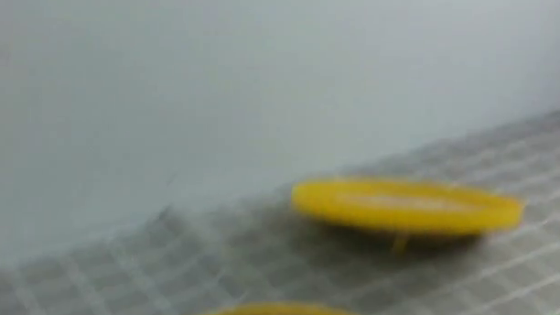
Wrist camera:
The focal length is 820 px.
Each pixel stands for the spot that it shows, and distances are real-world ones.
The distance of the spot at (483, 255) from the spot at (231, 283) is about 10.4 inches.
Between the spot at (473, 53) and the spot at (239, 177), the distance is 14.6 inches.
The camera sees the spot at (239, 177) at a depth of 37.2 inches.
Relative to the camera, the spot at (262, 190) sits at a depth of 38.3 inches.
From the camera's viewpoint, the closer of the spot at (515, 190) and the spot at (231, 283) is the spot at (231, 283).
